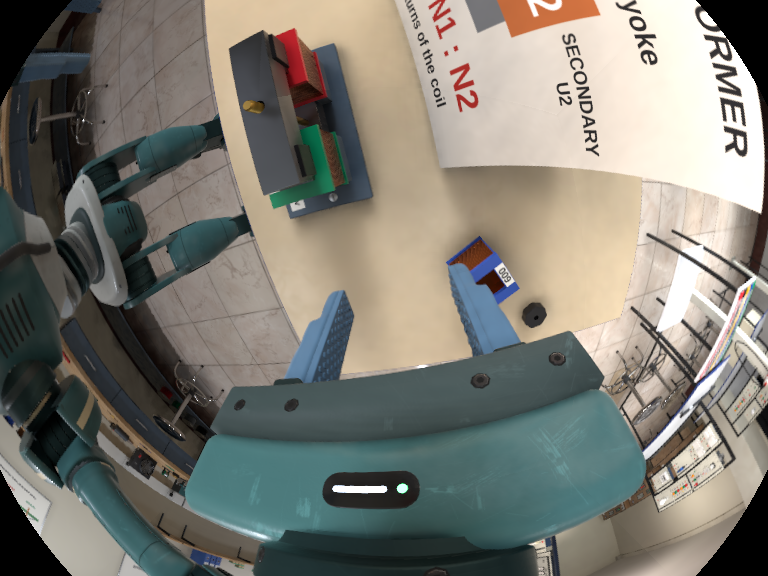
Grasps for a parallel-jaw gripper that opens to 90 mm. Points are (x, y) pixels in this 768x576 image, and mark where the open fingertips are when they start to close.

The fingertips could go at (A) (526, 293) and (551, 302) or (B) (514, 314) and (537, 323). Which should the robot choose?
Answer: B

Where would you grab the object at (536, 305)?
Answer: [[516, 323], [545, 299]]

